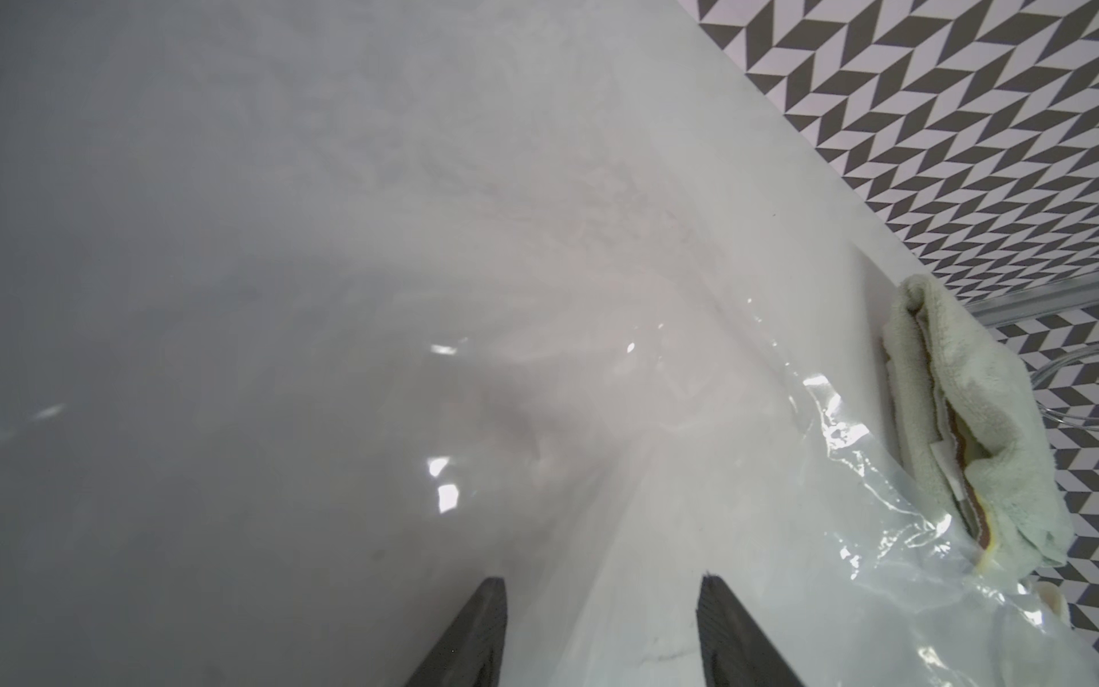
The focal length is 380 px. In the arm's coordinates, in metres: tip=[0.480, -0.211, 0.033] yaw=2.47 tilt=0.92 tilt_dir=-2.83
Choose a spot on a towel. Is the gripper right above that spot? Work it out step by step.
Towel: pixel (971, 430)
Going straight down, the gripper lands at: (518, 553)
Gap right in the picture ≈ 0.299 m
Gap up in the picture ≈ 0.042 m
Picture right, in the arm's axes = (cos(yaw), sin(yaw)) = (cos(2.47), sin(2.47)) = (-0.783, 0.622)
Picture up, in the arm's axes = (-sin(yaw), cos(yaw)) = (-0.622, -0.783)
Move = gap right × picture right + gap up × picture up = 0.299 × (-0.783, 0.622) + 0.042 × (-0.622, -0.783) = (-0.260, 0.153) m
Goal = tip + move = (0.480, -0.211) + (-0.260, 0.153) = (0.220, -0.058) m
Length of the move = √((-0.260)² + 0.153²) = 0.302 m
Lined up (within 0.02 m)? 0.302 ≥ 0.02, so no
